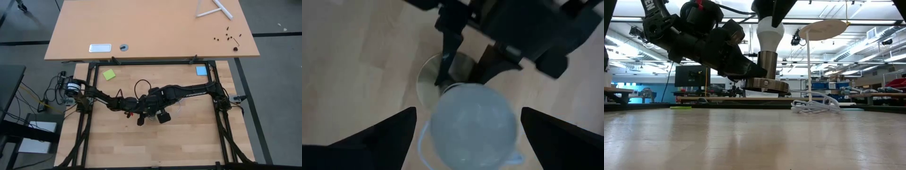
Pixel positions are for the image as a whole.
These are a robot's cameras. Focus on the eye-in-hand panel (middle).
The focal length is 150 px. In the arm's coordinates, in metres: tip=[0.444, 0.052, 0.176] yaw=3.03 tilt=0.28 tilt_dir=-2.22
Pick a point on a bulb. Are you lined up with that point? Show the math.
Bulb: at (473, 125)
Spot straight below the gripper: (468, 112)
Gap right in the picture: about -0.003 m
Gap up in the picture: about -0.002 m
Picture right, in the arm's axes = (cos(yaw), sin(yaw)) = (cos(3.03), sin(3.03)) = (-0.994, 0.111)
Picture up, in the arm's axes = (-sin(yaw), cos(yaw)) = (-0.111, -0.994)
Move = gap right * picture right + gap up * picture up = -0.003 * (-0.994, 0.111) + (-0.002) * (-0.111, -0.994) = (0.003, 0.002) m
Target = tip + move = (0.444, 0.052) + (0.003, 0.002) = (0.447, 0.054) m
Length of the move = sqrt(0.003^2 + 0.002^2) = 0.004 m
Lined up (within 0.02 m)? 0.004 < 0.02, so yes
